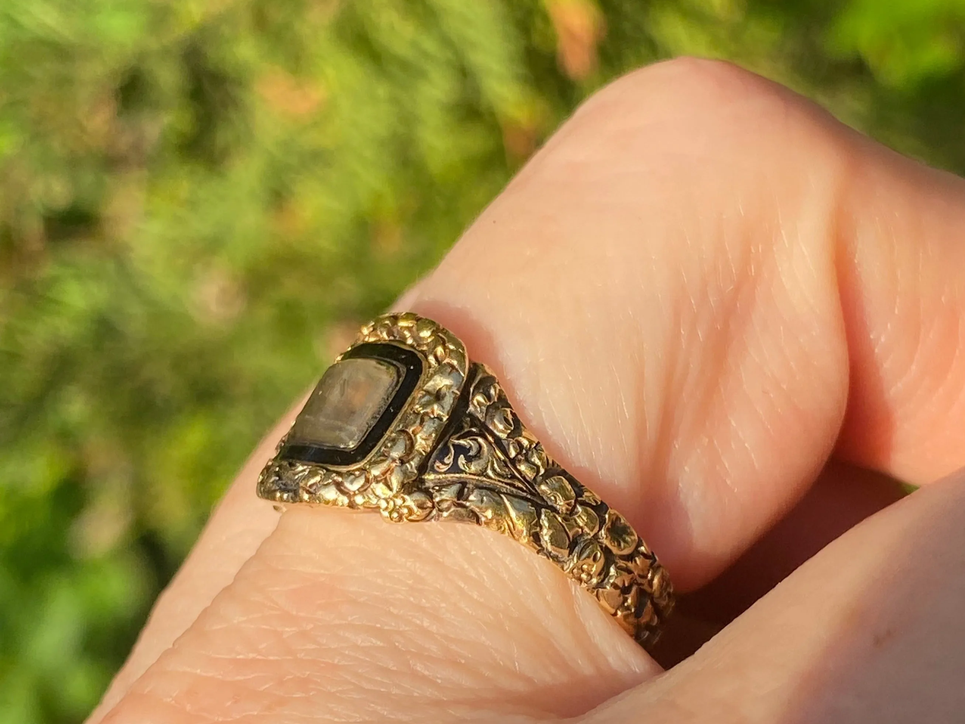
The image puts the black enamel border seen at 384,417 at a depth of seven centimetres.
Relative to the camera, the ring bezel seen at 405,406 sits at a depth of seven centimetres.
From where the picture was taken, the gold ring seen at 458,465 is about seven centimetres away.
